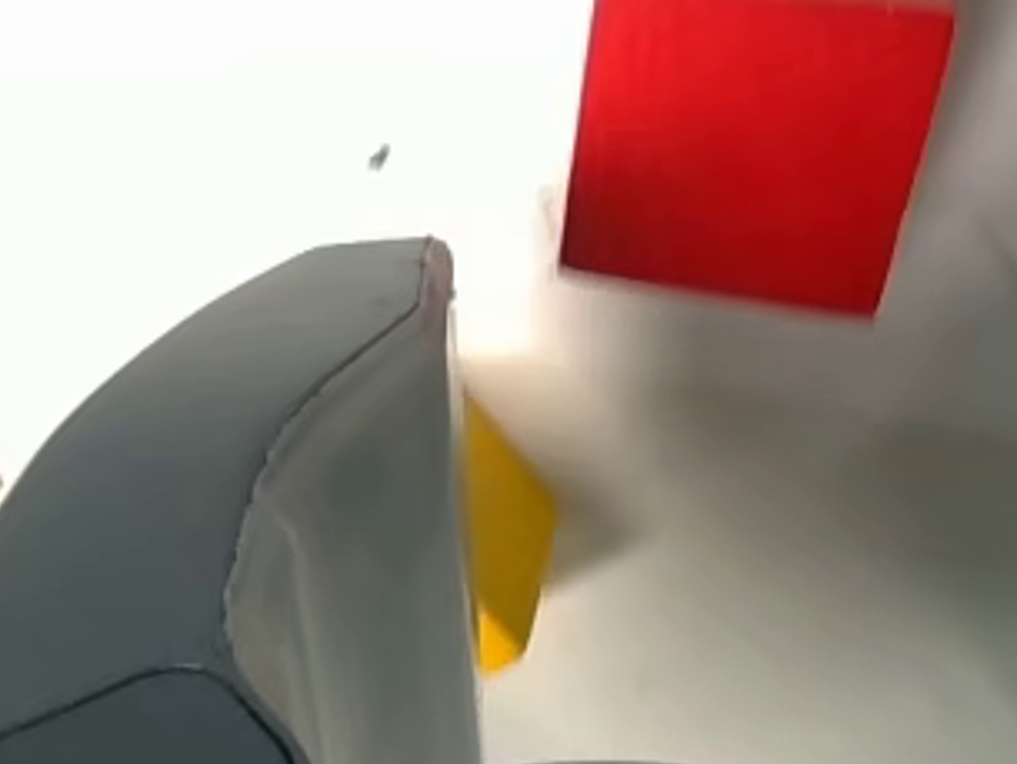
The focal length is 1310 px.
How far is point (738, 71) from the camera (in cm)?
15.0
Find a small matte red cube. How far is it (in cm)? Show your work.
Position in the image: (768, 55)
Edges: (584, 80), (926, 134)
Size in pixels = √((926 − 584)² + (134 − 80)²) = 346 px
True size ≈ 4.0 cm
Distance = focal length × true size ÷ size in pixels = 1310 × 4.0 ÷ 346 = 15.1 cm
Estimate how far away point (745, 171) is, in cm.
15.6
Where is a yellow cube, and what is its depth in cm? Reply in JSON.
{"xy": [508, 502], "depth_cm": 22.1}
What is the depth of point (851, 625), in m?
0.23
